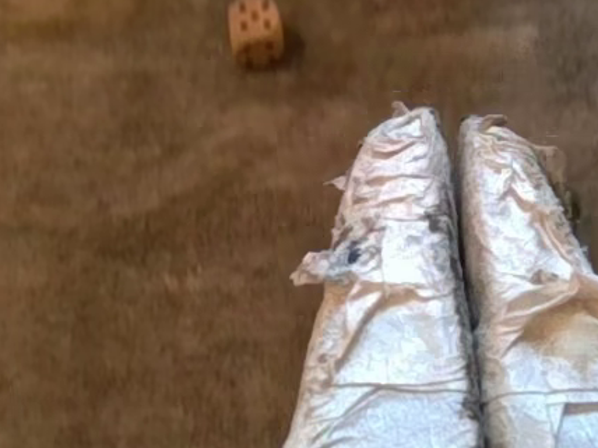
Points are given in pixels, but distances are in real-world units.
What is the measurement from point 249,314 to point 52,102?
0.966 ft

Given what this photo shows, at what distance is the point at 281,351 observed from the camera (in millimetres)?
763

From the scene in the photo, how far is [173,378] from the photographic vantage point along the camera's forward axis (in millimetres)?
762

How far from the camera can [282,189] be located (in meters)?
0.83

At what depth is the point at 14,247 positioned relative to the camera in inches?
32.37

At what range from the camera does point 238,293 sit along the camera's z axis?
790 millimetres

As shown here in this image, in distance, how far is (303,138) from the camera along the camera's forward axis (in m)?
0.85

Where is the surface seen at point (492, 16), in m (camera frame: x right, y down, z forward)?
(0.196, -0.210, 0.897)

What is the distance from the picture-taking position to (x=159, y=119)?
0.87m

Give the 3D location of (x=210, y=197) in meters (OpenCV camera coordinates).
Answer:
(-0.079, -0.023, 0.830)

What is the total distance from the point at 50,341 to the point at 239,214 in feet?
0.63

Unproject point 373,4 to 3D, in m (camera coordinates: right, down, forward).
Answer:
(0.077, -0.223, 0.913)

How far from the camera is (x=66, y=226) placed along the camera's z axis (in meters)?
0.83

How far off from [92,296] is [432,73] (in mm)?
380

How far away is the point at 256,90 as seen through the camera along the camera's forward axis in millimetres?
876

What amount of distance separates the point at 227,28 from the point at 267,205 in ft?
0.67
